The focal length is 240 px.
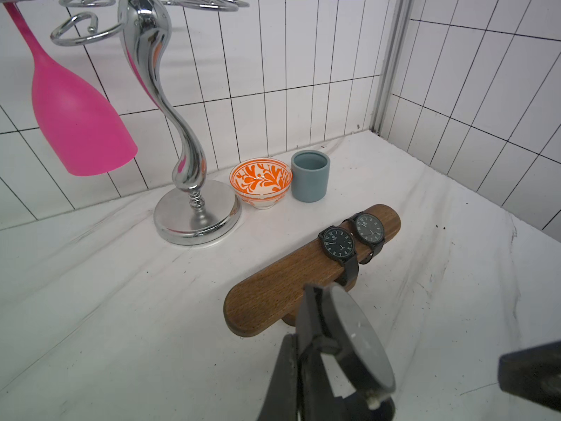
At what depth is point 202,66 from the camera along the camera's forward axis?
1.516 ft

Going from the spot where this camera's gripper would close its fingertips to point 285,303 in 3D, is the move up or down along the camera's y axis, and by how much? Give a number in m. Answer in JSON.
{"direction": "down", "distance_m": 0.036}

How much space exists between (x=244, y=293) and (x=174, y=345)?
12.2 centimetres

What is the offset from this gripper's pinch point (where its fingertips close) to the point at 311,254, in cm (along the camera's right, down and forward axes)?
(3.1, -0.4, 17.3)

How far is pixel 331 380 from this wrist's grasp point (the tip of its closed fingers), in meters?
0.205

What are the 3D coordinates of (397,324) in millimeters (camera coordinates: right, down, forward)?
(150, 137, 293)

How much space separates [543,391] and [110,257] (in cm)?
45.7

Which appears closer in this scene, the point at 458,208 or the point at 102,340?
the point at 102,340

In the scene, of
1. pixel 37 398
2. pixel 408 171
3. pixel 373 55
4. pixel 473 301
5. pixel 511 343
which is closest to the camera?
pixel 37 398

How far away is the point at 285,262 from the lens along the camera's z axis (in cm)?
25.9

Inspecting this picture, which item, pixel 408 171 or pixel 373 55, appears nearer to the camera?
pixel 408 171

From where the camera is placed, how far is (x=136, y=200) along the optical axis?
18.27 inches

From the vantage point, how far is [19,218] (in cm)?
43.7

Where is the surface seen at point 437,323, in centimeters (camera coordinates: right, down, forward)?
(20.4, 13.8, 29.2)

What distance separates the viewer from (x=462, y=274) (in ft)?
1.122

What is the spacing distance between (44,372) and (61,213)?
0.269 meters

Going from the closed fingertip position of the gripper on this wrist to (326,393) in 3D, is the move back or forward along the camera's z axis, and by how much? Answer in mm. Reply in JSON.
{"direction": "back", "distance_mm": 30}

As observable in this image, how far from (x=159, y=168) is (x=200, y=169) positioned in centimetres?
19.3

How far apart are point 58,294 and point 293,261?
321 millimetres

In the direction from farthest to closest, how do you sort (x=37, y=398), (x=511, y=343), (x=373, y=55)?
(x=373, y=55)
(x=511, y=343)
(x=37, y=398)

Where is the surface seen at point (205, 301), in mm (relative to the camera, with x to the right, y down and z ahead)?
(-98, 113, 320)

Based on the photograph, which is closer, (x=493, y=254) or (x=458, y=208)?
(x=493, y=254)

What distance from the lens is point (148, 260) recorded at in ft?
1.206

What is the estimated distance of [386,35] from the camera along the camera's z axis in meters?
0.607

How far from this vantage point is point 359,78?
64.3cm

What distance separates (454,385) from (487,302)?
0.132 metres

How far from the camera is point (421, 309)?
30.6 cm
